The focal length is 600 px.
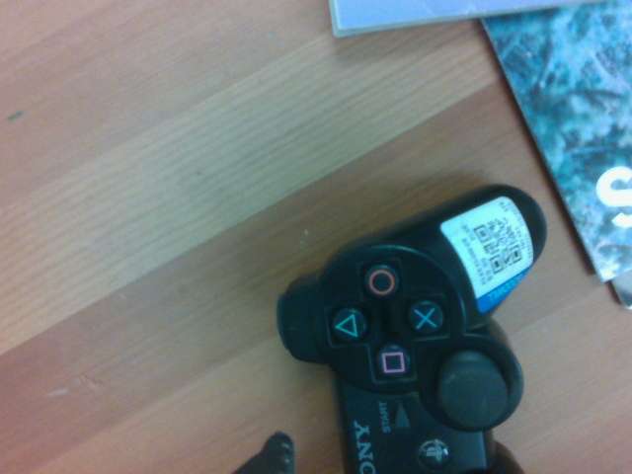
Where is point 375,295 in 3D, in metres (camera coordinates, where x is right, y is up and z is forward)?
(0.017, -0.019, 0.172)

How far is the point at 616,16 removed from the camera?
21.2 centimetres

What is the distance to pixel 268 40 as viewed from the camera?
211 mm

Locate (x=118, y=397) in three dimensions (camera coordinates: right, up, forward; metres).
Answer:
(-0.071, -0.059, 0.215)

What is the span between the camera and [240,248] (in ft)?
0.705

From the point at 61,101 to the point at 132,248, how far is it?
5.6 cm

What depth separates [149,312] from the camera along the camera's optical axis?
0.702ft

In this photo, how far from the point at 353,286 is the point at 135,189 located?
8.8 centimetres

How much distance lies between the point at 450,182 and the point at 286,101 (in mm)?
66

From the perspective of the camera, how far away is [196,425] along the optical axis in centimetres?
21.8

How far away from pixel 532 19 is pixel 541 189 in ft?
0.195

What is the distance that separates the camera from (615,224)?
218 mm

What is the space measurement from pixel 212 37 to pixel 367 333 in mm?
115

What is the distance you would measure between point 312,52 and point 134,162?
7.3 centimetres

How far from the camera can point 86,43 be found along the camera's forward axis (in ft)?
0.678

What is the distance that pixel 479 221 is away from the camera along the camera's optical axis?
0.182 m

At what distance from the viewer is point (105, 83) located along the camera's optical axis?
208 mm

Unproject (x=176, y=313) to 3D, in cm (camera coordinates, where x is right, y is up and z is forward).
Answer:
(-5.0, -3.0, 21.5)
